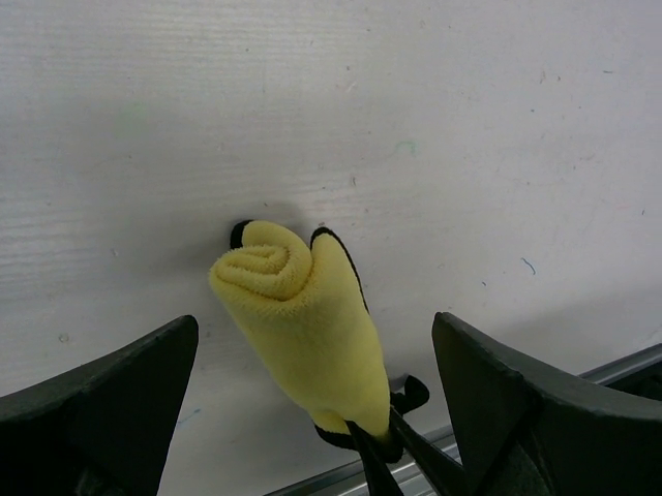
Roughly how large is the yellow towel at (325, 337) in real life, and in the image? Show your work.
True size ≈ 13.0 cm
Edge pixels: (247, 222), (388, 428)
Size in pixels = √((388 - 247)² + (428 - 222)²) = 250 px
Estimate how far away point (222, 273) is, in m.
0.165
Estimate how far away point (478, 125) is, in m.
0.243
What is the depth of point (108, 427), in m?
0.088
